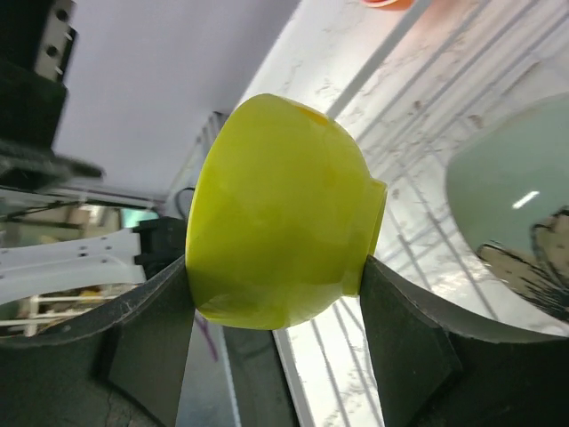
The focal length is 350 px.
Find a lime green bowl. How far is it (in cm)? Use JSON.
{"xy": [289, 204], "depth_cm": 11.9}
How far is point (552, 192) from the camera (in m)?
0.132
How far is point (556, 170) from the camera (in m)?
0.135
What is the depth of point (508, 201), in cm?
14.3
